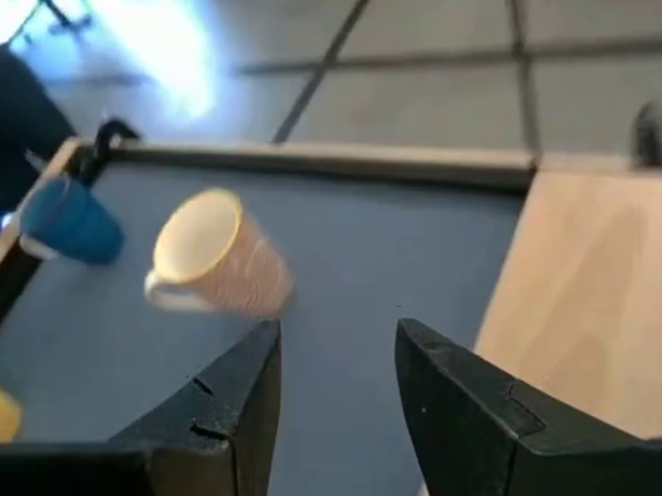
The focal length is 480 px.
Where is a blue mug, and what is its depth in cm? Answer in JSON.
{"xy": [68, 228], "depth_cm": 48.1}
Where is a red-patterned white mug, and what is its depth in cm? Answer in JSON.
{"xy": [220, 263], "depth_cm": 32.6}
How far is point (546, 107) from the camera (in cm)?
134.7
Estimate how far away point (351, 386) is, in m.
0.343
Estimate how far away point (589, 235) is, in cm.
27.8
